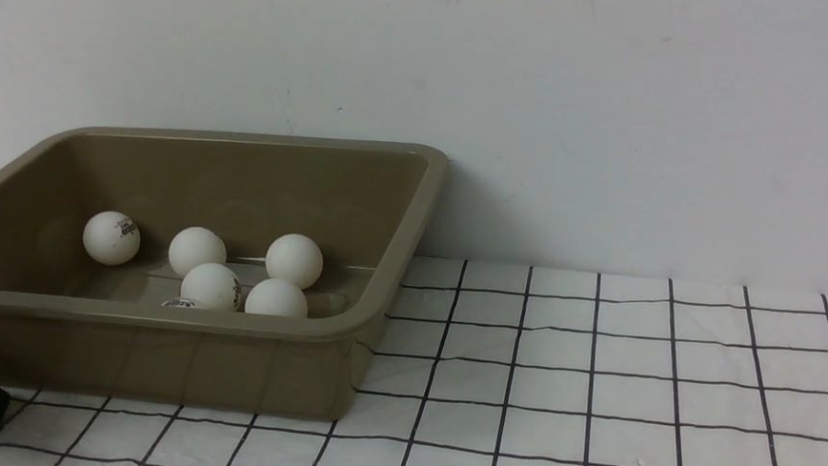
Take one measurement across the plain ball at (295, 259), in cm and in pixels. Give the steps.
Actual size ~ 3.9 cm
Edges: (269, 249), (321, 269)
Apparent size = sqrt((321 - 269)**2 + (269 - 249)**2) = 56 px
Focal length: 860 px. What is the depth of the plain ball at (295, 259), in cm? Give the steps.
Distance = focal length * actual size / apparent size = 860 * 3.9 / 56 = 59.9 cm
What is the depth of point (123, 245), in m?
0.635
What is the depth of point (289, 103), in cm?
61.0
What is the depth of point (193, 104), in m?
0.631
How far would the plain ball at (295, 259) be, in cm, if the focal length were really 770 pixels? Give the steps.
Distance = focal length * actual size / apparent size = 770 * 3.9 / 56 = 53.6 cm
